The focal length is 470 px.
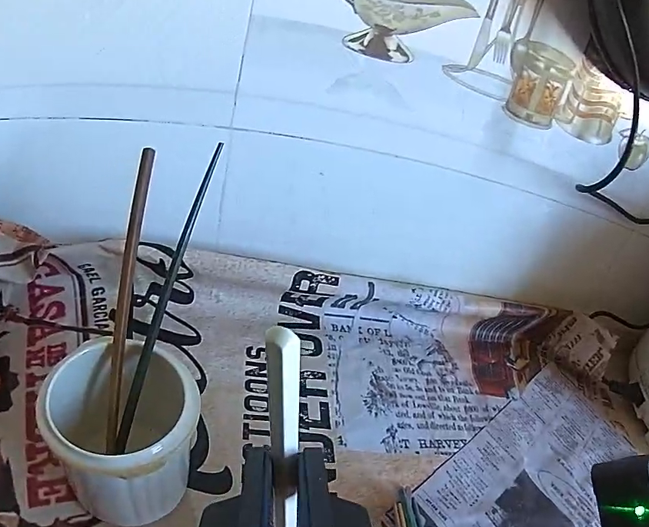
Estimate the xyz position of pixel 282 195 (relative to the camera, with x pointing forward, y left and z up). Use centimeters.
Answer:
(40.8, 3.6, 6.0)

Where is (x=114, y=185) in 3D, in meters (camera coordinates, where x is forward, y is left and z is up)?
(0.378, 0.179, 0.073)

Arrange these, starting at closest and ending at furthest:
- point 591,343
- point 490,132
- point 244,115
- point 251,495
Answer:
point 251,495 < point 244,115 < point 490,132 < point 591,343

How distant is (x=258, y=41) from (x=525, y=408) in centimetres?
41.3

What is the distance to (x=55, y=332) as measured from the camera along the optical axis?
0.37m

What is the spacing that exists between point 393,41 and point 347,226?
0.17 metres

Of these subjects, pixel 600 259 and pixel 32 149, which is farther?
pixel 600 259

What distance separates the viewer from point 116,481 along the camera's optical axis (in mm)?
206

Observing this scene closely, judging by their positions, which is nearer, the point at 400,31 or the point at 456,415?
the point at 400,31

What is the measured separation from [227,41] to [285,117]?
0.254 ft

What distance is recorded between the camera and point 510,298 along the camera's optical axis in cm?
50.4

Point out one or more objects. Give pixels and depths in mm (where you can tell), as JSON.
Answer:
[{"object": "white chopstick", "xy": [284, 388]}, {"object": "white cup", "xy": [131, 491], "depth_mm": 219}]

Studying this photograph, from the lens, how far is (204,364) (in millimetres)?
382

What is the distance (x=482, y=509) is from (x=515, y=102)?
13.40 inches

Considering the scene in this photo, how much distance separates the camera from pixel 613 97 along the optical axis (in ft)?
1.21

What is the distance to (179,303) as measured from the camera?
0.43 m

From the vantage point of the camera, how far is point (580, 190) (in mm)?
397

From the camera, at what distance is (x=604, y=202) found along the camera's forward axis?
0.44 metres
